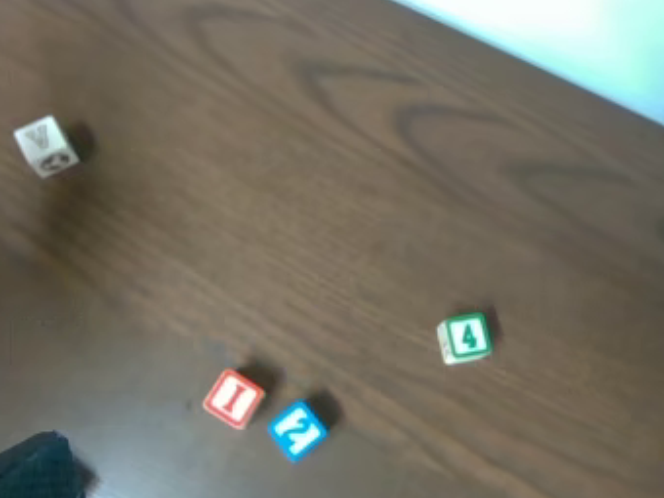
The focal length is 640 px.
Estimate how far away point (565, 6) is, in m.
0.533
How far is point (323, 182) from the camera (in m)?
0.514
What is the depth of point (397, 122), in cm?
53.6
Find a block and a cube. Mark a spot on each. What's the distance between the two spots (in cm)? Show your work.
Block: at (43, 143), depth: about 46.9 cm
Cube: at (465, 340), depth: about 45.5 cm
Difference across the image: about 34.3 cm
Depth difference = 46.9 - 45.5 = 1.4 cm
Distance = sqrt(difference across the image^2 + depth difference^2) = sqrt(34.3^2 + 1.4^2) = 34.3 cm
